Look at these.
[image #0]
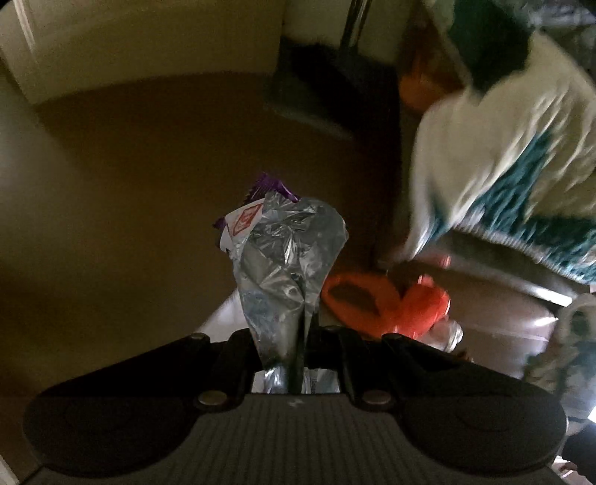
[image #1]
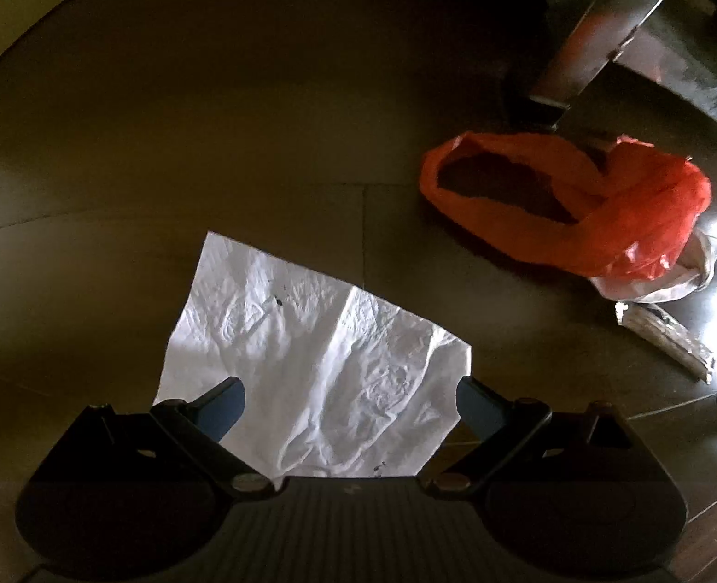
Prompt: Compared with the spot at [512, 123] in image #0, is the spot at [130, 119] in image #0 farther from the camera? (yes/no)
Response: Yes

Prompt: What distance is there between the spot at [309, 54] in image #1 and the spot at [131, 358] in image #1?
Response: My estimate is 21.3 cm.

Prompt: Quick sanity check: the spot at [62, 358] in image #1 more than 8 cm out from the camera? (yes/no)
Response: Yes

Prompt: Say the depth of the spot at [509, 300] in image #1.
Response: Estimated at 17.6 cm.

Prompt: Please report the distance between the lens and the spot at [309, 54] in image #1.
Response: The spot at [309, 54] in image #1 sits about 17.5 cm away.

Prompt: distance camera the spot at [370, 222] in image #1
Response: It's roughly 17.5 cm from the lens.

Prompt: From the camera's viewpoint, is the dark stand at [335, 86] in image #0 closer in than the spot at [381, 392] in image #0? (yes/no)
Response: No

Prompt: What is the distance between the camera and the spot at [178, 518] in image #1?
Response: Looks like 4.5 cm.

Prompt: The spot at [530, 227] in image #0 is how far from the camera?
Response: 21.1 cm from the camera.

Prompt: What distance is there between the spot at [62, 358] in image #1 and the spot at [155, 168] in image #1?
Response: Just about 14.5 cm.

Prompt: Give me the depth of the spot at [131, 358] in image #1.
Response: It's about 17.0 cm away.

